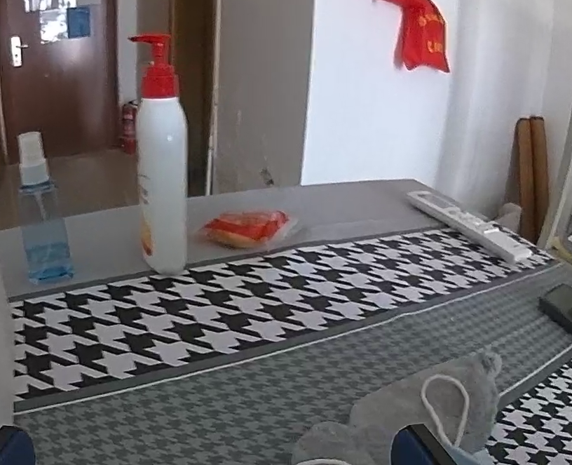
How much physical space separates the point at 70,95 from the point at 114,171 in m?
0.924

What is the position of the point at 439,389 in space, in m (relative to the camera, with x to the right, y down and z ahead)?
(0.100, 0.094, 0.247)

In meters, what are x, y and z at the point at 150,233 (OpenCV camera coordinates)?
(-0.108, -0.001, 0.335)

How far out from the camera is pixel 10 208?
2222 millimetres

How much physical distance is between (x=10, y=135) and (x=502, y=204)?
3614 millimetres

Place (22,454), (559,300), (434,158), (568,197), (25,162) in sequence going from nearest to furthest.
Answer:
(22,454), (25,162), (559,300), (568,197), (434,158)

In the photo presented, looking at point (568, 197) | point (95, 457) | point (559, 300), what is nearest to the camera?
point (95, 457)

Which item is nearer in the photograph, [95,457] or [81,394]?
[95,457]

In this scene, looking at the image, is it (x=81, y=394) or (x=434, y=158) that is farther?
(x=434, y=158)

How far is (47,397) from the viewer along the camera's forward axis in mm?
211

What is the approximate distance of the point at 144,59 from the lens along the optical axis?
3166mm

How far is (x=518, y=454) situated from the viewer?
0.696ft

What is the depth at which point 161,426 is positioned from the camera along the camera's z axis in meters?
0.208

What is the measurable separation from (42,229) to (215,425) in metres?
0.213

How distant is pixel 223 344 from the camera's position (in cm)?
27.8

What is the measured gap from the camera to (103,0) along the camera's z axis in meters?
3.001

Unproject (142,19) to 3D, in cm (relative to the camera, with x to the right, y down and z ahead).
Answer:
(-105.3, -175.1, 304.0)

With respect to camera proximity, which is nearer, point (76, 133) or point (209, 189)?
point (209, 189)

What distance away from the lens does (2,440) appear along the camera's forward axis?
7.5cm

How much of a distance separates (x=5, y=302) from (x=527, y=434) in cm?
35.6

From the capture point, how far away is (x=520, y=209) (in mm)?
2065

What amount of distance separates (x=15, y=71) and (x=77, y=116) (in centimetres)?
68.7

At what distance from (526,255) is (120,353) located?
0.446 meters
